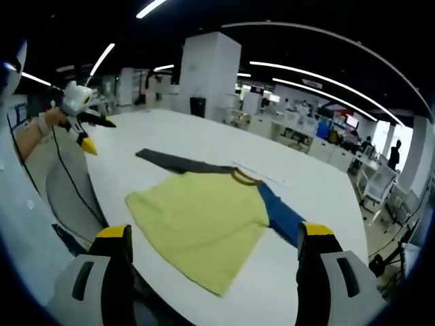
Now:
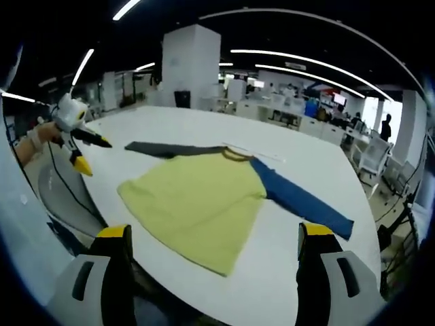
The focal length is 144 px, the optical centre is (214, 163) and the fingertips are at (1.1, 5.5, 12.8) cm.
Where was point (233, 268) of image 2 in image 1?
[228, 290]
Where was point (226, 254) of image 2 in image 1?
[223, 276]
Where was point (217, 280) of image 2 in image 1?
[212, 299]
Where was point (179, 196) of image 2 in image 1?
[185, 215]
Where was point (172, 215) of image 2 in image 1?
[177, 233]
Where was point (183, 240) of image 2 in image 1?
[185, 258]
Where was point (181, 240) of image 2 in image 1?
[182, 258]
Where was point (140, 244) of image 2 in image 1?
[143, 258]
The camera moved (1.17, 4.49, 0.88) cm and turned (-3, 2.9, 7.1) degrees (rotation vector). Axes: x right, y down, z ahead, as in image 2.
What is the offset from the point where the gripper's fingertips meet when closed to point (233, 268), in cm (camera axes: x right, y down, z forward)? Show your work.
In image 1: (228, 290)
Lens distortion: too large to triangulate
Depth by eye ~ 20.6 cm
Right of the camera ~ 3.4 cm
Down from the camera ~ 18.7 cm
Offset = (right, down, depth) - fingertips = (3.4, 18.7, 20.6) - (1.1, 5.5, 12.8) = (2.3, 13.2, 7.8) cm
Between the fingers? no
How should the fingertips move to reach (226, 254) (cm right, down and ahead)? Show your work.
In image 1: (223, 276)
Lens distortion: too large to triangulate
Depth by eye ~ 23.2 cm
Right of the camera ~ 2.3 cm
Down from the camera ~ 17.1 cm
Offset = (right, down, depth) - fingertips = (2.3, 17.1, 23.2) - (1.1, 5.5, 12.8) = (1.2, 11.6, 10.4) cm
Between the fingers? no
